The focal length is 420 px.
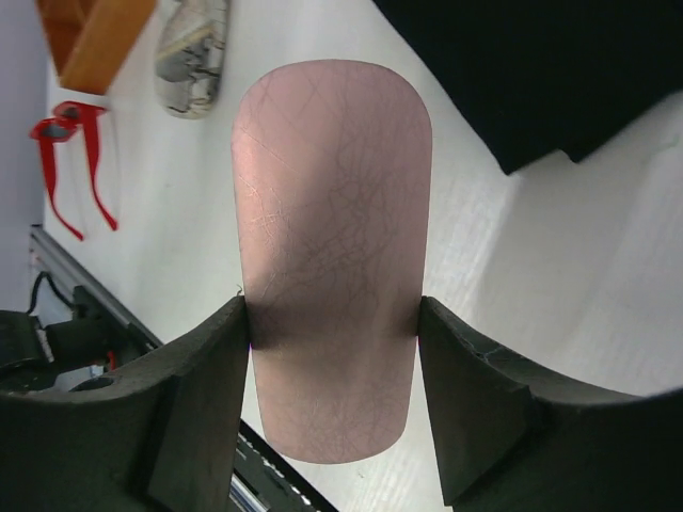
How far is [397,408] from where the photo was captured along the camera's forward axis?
0.520ft

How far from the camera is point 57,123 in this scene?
52.3 cm

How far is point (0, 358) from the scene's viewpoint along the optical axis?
0.425 m

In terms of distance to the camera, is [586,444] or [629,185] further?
[629,185]

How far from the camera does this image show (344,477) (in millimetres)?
315

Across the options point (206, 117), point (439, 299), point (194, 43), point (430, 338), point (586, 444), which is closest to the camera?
point (586, 444)

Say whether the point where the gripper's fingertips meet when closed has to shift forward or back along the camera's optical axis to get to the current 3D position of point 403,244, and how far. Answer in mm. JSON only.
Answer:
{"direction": "back", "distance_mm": 20}

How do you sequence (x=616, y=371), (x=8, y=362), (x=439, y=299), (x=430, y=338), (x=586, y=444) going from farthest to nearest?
(x=8, y=362) > (x=439, y=299) > (x=616, y=371) > (x=430, y=338) > (x=586, y=444)

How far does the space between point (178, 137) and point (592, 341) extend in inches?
15.16

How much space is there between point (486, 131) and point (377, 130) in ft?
0.392

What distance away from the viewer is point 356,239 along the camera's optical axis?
12.3cm

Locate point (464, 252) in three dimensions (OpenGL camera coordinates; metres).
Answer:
(0.071, 0.003, -0.240)

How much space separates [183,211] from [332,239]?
13.20 inches

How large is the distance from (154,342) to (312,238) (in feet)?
1.372

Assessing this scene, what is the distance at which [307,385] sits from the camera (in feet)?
0.472

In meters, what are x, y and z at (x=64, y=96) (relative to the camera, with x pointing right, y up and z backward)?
(-0.390, 0.227, -0.580)

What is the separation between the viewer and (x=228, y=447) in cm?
10.6

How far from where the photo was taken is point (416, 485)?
0.903 feet

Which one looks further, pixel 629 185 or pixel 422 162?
pixel 629 185

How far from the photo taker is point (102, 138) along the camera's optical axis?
1.672ft

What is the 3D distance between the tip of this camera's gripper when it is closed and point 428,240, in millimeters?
120

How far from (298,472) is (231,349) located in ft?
0.936

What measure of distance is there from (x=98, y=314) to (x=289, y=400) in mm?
500

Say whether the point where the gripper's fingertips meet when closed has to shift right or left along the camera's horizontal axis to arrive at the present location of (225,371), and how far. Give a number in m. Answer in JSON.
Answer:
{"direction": "left", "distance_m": 0.027}

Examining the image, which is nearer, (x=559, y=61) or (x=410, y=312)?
(x=410, y=312)

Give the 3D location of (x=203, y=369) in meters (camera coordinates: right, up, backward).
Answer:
(-0.029, -0.023, -0.087)

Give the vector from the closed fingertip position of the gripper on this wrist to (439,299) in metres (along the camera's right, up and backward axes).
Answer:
(0.061, -0.008, -0.103)
